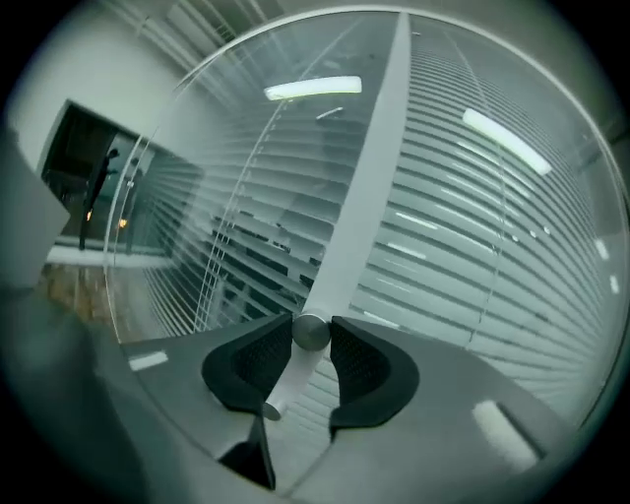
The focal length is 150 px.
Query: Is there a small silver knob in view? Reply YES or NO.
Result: YES.
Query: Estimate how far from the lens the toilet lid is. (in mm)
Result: Not visible.
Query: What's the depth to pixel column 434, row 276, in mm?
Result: ~115 millimetres.
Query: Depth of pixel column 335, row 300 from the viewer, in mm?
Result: ~123 millimetres.
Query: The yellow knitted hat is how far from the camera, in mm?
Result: No yellow knitted hat visible.
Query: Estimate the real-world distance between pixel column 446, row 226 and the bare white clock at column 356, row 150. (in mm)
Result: Not found.
